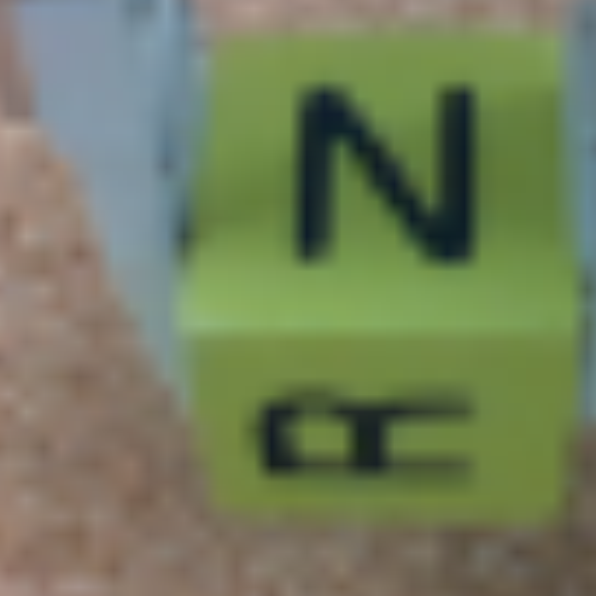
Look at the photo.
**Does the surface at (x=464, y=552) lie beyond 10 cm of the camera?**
yep

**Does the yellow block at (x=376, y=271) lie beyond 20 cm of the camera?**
nope

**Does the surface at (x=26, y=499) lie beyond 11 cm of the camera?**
yep

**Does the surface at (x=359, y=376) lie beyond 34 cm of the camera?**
nope

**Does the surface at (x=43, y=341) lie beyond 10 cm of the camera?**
yep

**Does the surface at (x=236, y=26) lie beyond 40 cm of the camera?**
nope

